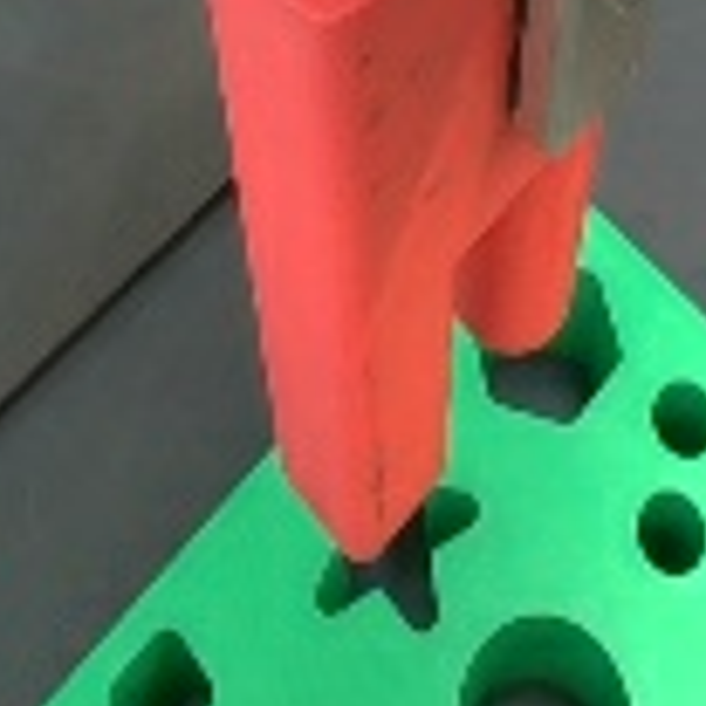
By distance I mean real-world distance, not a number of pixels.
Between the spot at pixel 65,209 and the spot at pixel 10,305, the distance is 3.5 cm.
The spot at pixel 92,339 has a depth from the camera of 45.3 cm.
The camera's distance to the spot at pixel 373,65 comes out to 11.9 cm.
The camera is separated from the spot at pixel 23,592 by 41.3 cm.
